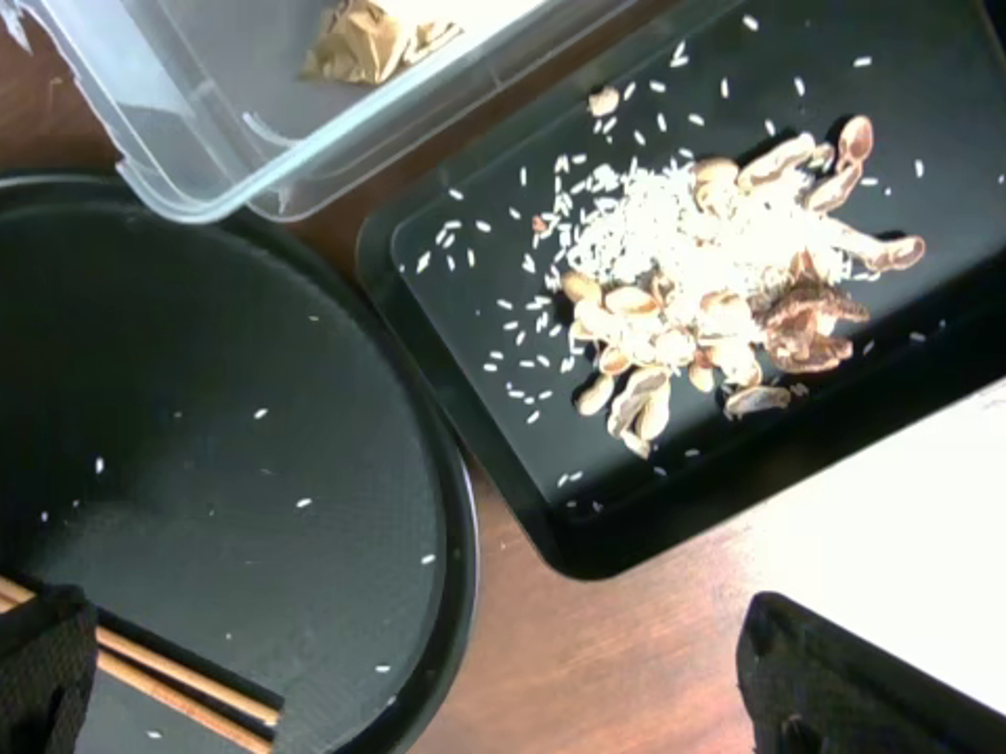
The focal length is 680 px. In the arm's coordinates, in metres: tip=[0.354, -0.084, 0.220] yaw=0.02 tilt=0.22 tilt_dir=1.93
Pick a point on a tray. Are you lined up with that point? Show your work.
Tray: pixel (956, 327)
Going straight down, the gripper lands at: (452, 344)
Error right in the picture ≈ 0.218 m
Error up in the picture ≈ 0.011 m
Picture right, in the arm's axes = (cos(yaw), sin(yaw)) = (cos(0.02), sin(0.02)) = (1.000, 0.020)
Picture up, in the arm's axes = (-sin(yaw), cos(yaw)) = (-0.020, 1.000)
Move = error right · picture right + error up · picture up = 0.218 · (1.000, 0.020) + 0.011 · (-0.020, 1.000) = (0.218, 0.015) m
New position = tip + move = (0.354, -0.084) + (0.218, 0.015) = (0.572, -0.069) m
Length of the move = √(0.218² + 0.015²) = 0.219 m
Lined up (within 0.02 m)? 0.219 ≥ 0.02, so no
